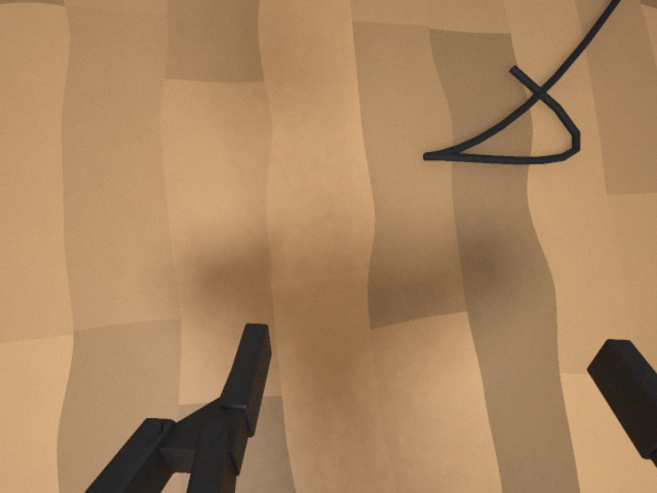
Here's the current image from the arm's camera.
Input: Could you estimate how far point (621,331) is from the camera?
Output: It's roughly 22.4 centimeters from the lens.
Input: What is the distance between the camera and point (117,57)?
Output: Point (117,57) sits about 20.2 centimeters away.
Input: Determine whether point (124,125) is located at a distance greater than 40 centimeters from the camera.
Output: No
